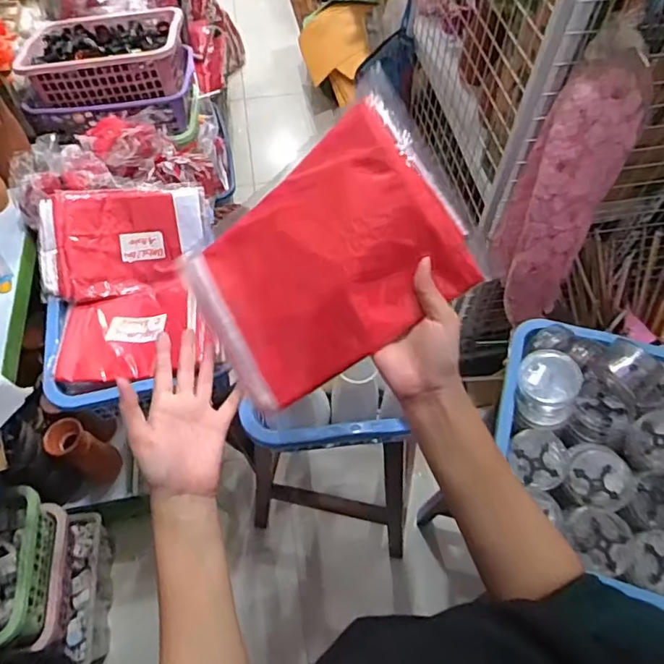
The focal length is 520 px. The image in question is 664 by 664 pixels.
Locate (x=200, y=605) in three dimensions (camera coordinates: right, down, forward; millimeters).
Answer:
(-111, 232, 439)

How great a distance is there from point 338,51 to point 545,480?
6.853ft

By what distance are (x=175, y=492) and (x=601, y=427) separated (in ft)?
2.223

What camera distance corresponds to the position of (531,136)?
3.183ft

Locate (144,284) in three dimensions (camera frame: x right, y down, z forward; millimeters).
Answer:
(-356, -90, 981)

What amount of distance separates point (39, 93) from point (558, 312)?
4.894ft

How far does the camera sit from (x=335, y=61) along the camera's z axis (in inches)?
90.27

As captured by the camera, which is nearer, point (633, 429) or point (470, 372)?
point (633, 429)

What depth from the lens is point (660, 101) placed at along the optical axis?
0.964 metres

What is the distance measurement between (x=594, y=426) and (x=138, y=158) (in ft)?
3.910

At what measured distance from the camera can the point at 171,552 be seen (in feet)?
1.440

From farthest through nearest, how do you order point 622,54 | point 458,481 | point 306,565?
point 306,565
point 622,54
point 458,481

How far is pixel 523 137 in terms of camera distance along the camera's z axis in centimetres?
99.2

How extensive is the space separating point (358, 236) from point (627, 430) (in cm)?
63.2

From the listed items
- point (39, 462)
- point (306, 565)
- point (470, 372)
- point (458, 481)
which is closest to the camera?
point (458, 481)

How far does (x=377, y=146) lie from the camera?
0.420 metres

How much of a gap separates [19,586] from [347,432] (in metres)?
0.827

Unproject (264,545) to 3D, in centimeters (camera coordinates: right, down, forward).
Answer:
(-19.3, 60.9, 147.6)

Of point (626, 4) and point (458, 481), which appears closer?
point (458, 481)

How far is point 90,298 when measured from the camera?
948 mm

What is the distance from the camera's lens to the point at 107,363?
0.876 metres

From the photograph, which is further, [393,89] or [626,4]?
[393,89]

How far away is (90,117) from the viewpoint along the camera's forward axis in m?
1.414
